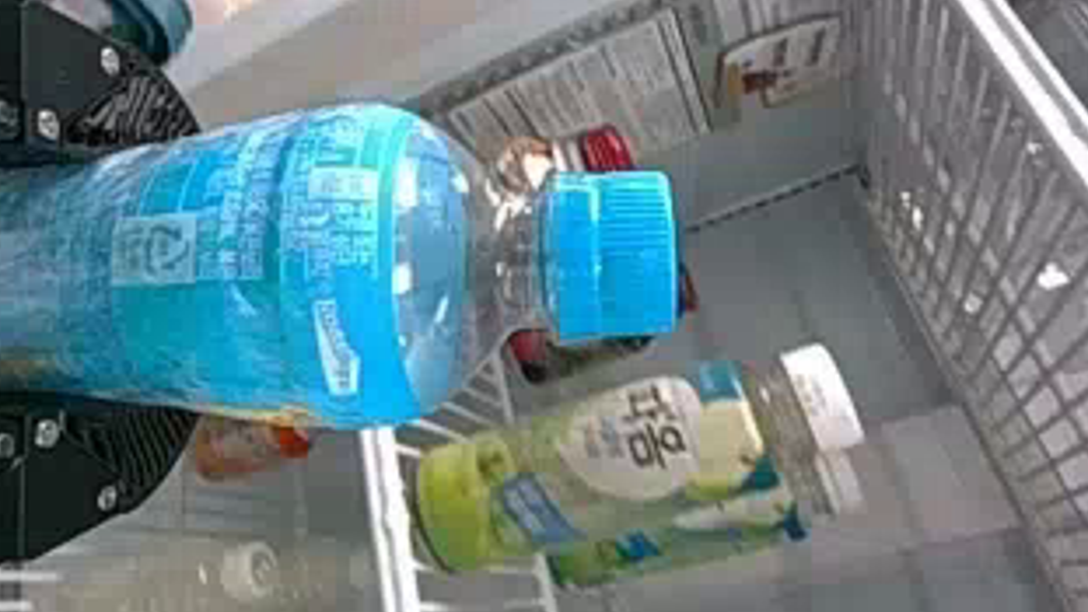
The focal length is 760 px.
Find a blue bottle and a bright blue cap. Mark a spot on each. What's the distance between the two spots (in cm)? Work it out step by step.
Blue bottle: at (281, 267), depth ≈ 12.3 cm
Bright blue cap: at (610, 260), depth ≈ 13.7 cm
Gap in the image plane ≈ 5.6 cm
Depth gap = 13.7 - 12.3 = 1.4 cm
Straight-line distance = √(gap in the image plane² + depth gap²) = √(5.6² + 1.4²) = 5.8 cm
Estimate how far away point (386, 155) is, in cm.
13.2
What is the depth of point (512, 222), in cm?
14.3
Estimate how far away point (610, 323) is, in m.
0.142
